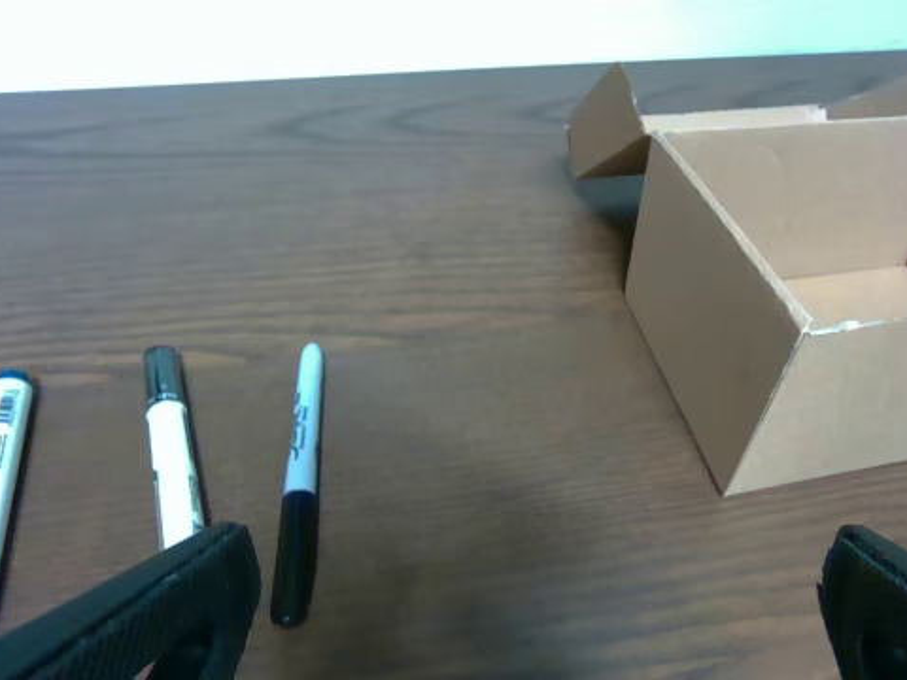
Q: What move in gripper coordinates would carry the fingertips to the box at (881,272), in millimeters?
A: 216 millimeters right, 57 millimeters down and 290 millimeters forward
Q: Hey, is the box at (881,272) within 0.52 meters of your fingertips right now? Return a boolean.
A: True
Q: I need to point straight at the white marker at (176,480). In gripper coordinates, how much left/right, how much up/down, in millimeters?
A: 140 millimeters left and 82 millimeters down
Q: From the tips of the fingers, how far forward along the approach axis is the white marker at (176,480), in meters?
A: Roughly 0.119 meters
